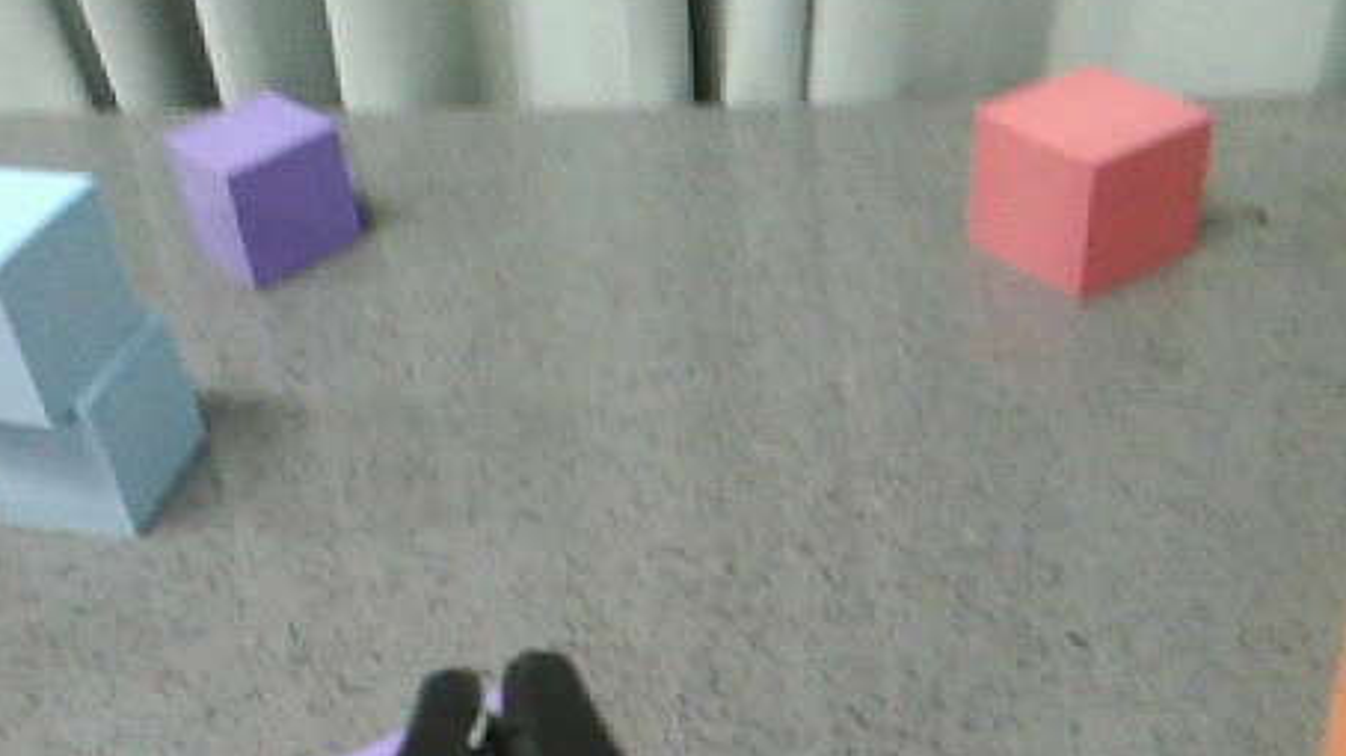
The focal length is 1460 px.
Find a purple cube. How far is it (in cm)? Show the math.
Pixel: (262, 170)
Edges: (236, 107), (301, 269)
Apparent span = sqrt((301 - 236)^2 + (269 - 107)^2) = 175 px
True span ≈ 8.0 cm
Distance from the camera = focal length * true span / apparent span = 1460 * 8.0 / 175 = 66.7 cm
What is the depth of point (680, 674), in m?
0.44
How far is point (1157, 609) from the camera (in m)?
0.44
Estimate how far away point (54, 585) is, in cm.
51.7
